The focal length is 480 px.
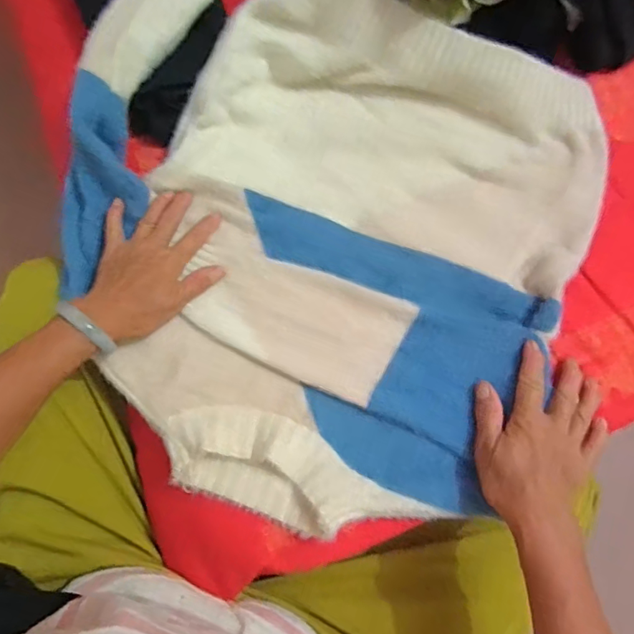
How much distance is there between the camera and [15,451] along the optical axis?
426 mm

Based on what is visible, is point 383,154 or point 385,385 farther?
point 383,154

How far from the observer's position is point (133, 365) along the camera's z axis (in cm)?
43.3

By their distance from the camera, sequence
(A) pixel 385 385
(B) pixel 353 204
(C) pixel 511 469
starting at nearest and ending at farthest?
(C) pixel 511 469 → (A) pixel 385 385 → (B) pixel 353 204

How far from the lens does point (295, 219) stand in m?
0.497

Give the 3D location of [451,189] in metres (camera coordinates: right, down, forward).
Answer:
(0.144, -0.139, 0.518)

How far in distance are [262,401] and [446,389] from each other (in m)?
0.172

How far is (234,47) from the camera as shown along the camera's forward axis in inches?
18.96

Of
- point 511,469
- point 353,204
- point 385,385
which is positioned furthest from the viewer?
point 353,204

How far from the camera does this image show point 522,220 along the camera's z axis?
0.516 m

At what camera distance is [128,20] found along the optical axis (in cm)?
45.5

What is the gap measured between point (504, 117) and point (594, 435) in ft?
1.142

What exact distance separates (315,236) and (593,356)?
0.989 feet

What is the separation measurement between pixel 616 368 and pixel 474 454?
17.8 centimetres

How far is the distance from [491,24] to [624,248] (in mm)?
303

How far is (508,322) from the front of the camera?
1.547 feet

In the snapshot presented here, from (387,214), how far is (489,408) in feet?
0.713

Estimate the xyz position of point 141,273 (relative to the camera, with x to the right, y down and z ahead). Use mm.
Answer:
(-163, -41, 433)

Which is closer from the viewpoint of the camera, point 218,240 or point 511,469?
point 511,469

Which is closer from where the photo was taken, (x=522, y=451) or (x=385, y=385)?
(x=522, y=451)

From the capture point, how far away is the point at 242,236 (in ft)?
1.618

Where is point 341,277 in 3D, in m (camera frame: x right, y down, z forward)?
(0.024, -0.041, 0.483)

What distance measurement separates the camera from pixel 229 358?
45.1cm
